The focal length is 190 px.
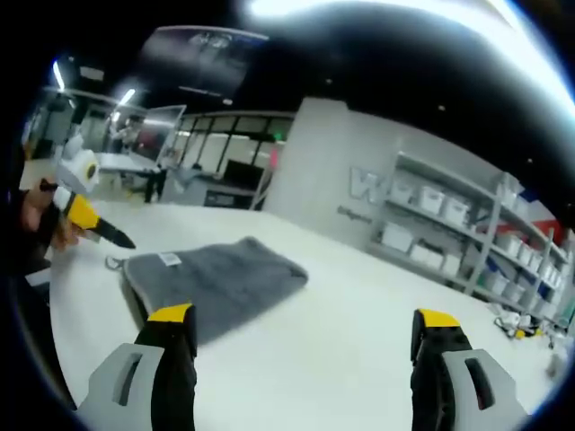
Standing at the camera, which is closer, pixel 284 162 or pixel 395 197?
pixel 395 197

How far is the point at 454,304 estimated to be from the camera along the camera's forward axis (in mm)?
560

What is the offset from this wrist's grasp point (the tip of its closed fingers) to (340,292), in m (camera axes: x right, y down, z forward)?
(0.090, 0.115, 0.318)

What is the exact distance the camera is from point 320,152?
2.81m

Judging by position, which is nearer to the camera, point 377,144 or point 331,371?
point 331,371

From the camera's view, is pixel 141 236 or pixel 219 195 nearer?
pixel 141 236

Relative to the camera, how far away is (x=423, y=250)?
2.04 meters

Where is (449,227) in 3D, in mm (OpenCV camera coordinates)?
(2123, 54, 2098)

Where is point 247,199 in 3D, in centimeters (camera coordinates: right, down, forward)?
(-79.6, -36.4, 278.8)

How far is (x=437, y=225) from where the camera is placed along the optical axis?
2235mm

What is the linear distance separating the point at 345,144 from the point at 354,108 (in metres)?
0.69

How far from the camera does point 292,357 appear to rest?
0.650 ft

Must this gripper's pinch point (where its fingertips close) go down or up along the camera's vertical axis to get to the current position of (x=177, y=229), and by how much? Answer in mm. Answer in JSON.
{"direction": "up", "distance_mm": 40}

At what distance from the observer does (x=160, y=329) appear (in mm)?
62

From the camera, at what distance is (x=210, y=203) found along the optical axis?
220.0 centimetres

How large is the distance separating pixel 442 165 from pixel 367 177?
123.0 centimetres

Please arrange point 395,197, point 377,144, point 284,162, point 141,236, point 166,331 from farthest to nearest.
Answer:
point 284,162 → point 377,144 → point 395,197 → point 141,236 → point 166,331

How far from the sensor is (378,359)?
0.734 feet

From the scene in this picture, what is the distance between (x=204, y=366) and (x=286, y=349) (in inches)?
4.35

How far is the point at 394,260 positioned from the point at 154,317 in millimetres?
2770

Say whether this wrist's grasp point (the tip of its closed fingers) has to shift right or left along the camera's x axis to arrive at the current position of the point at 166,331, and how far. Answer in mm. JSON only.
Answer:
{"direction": "left", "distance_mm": 73}

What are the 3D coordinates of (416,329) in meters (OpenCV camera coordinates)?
(0.071, 0.065, 0.088)

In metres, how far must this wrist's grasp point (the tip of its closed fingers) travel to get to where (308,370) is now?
0.14

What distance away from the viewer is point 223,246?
0.39 meters

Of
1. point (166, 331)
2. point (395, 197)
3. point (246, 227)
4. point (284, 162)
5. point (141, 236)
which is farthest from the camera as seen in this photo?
point (284, 162)

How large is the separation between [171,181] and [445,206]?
3.58 meters

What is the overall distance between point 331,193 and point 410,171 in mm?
1216
